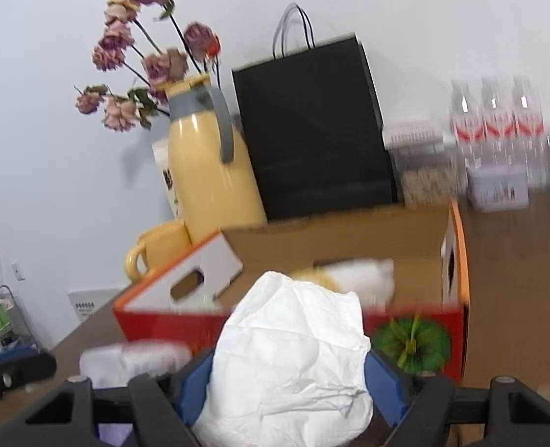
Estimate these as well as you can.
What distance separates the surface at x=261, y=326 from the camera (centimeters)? 13.2 cm
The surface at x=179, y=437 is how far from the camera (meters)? 0.060 m
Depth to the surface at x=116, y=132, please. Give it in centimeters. 93.7 cm
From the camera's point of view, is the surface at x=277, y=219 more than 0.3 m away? Yes
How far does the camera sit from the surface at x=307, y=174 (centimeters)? 67.1 cm
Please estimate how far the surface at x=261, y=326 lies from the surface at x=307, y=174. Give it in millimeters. 558 mm
